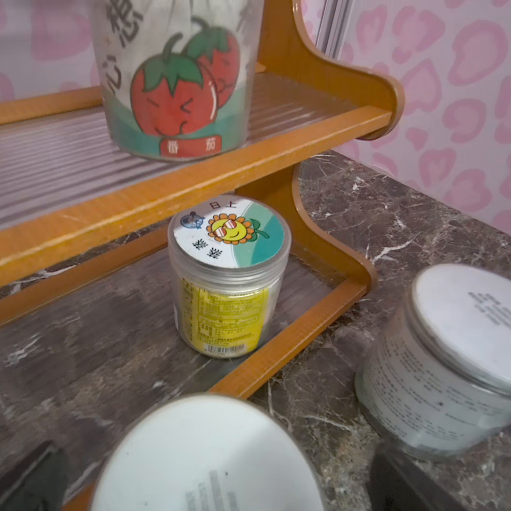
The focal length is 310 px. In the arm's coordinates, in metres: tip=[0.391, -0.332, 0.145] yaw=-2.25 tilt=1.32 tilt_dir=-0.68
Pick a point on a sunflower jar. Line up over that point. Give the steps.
Sunflower jar: pixel (230, 238)
Spot straight below the gripper: (213, 488)
Gap right in the image ≈ 0.010 m
Gap up in the image ≈ 0.131 m
Image right, in the arm's axes = (cos(yaw), sin(yaw)) = (cos(-2.25), sin(-2.25)) = (-0.628, -0.778)
Image up, in the arm's axes = (-sin(yaw), cos(yaw)) = (0.778, -0.628)
Move = gap right × image right + gap up × image up = 0.010 × (-0.628, -0.778) + 0.131 × (0.778, -0.628) = (0.096, -0.090) m
Target = tip + move = (0.391, -0.332) + (0.096, -0.090) = (0.487, -0.422) m
Length of the move = √(0.096² + (-0.090)²) = 0.132 m
Lined up to begin with (within 0.02 m)? 0.132 ≥ 0.02, so no
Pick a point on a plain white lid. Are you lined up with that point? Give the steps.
Plain white lid: pixel (205, 433)
Spot straight below the gripper: (213, 488)
Gap right in the image ≈ -0.004 m
Gap up in the image ≈ 0.019 m
Image right, in the arm's axes = (cos(yaw), sin(yaw)) = (cos(-2.25), sin(-2.25)) = (-0.628, -0.778)
Image up, in the arm's axes = (-sin(yaw), cos(yaw)) = (0.778, -0.628)
Move = gap right × image right + gap up × image up = -0.004 × (-0.628, -0.778) + 0.019 × (0.778, -0.628) = (0.017, -0.009) m
Target = tip + move = (0.391, -0.332) + (0.017, -0.009) = (0.408, -0.341) m
Length of the move = √(0.017² + (-0.009)²) = 0.019 m
Lined up (within 0.02 m)? 0.019 < 0.02, so yes
